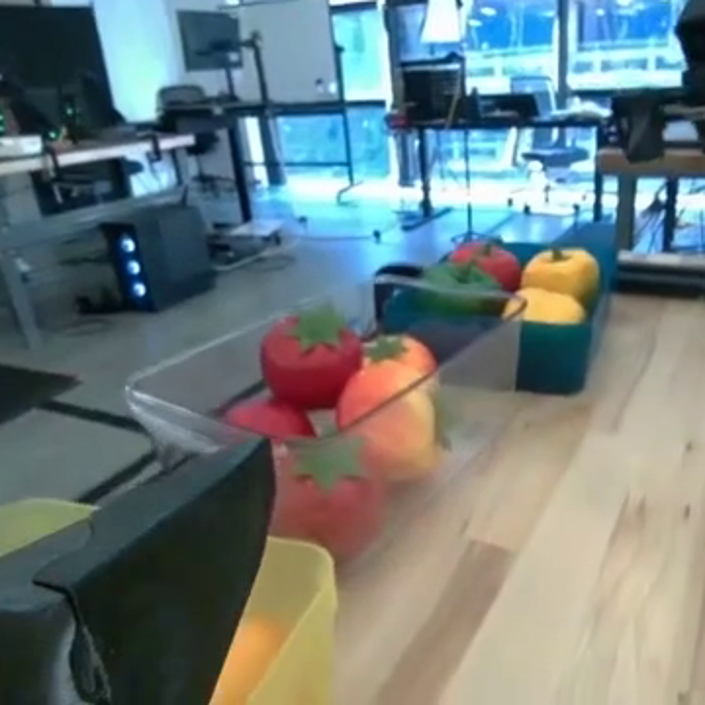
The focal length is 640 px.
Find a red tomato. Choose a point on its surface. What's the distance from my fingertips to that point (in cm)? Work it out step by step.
Where the fingertips would meet: pixel (503, 470), depth ≈ 11.0 cm
Red tomato: pixel (310, 349), depth ≈ 40.7 cm
Ahead = object depth − fingertip depth = 40.7 − 11.0 = 29.7 cm
Right of the fingertips ≈ -9.6 cm
Down from the fingertips ≈ -2.5 cm
Total distance = √(ahead² + right² + down²) = √(29.7² + (-9.6)² + (-2.5)²) = 31.3 cm
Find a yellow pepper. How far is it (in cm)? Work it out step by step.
Location: (563, 271)
Edge pixels: (530, 261), (598, 280)
Size in pixels = √((598 − 530)² + (280 − 261)²) = 71 px
Real size ≈ 6.9 cm
Distance from the camera = focal length × real size / size in pixels = 640 × 6.9 / 71 = 62.2 cm
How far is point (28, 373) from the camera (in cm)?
273.1
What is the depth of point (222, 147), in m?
4.761
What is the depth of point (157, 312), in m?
3.386
